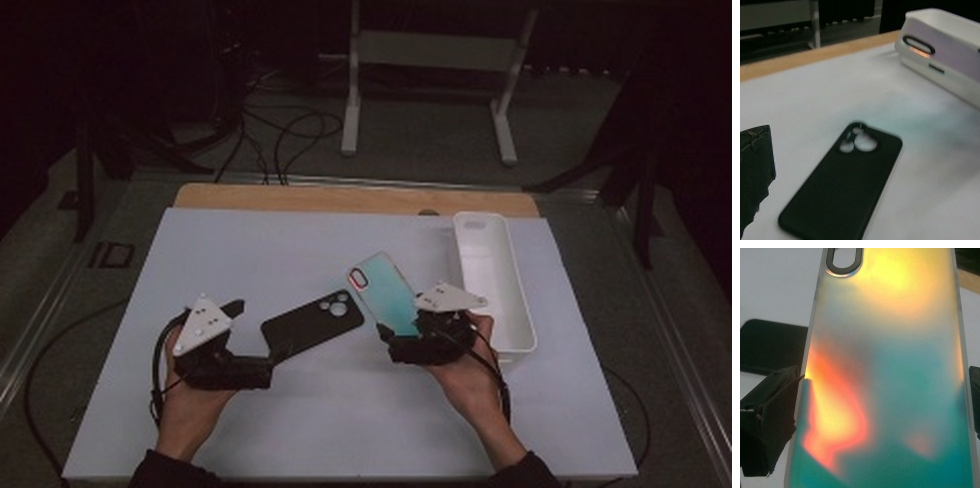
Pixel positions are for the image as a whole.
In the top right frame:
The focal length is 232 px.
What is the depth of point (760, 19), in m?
1.557
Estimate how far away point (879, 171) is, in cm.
25.7
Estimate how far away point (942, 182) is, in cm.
26.3
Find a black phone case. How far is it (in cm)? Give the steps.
Position in the image: (844, 186)
Endpoints: (814, 170), (877, 201)
Size in pixels = √((877 − 814)² + (201 − 170)²) = 70 px
Actual size ≈ 7.5 cm
Distance from the camera = focal length × actual size / size in pixels = 232 × 7.5 / 70 = 24.9 cm
